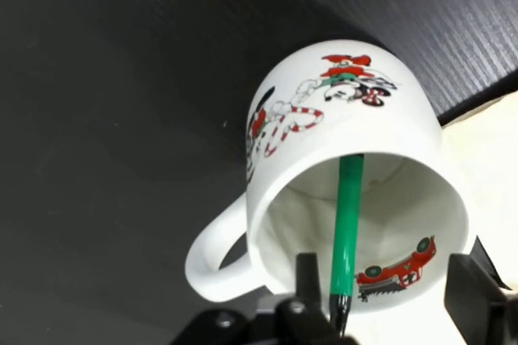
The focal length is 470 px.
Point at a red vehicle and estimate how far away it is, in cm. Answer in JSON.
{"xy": [401, 268], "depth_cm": 22.0}
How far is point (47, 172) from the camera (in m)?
0.281
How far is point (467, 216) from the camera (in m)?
0.179
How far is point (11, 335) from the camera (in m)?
0.368
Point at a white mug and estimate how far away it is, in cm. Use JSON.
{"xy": [404, 131], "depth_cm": 17.0}
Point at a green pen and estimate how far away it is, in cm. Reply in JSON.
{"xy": [347, 217], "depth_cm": 21.3}
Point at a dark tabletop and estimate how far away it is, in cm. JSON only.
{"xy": [95, 172], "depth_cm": 28.2}
